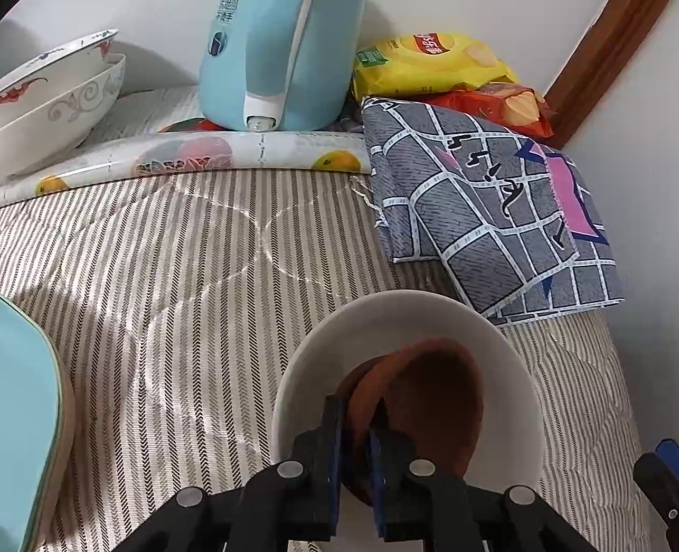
the spot at (618,234) depth from viewpoint: 34 centimeters
depth to the spot at (591,408): 20 centimeters
the spot at (374,302) depth: 13 centimeters
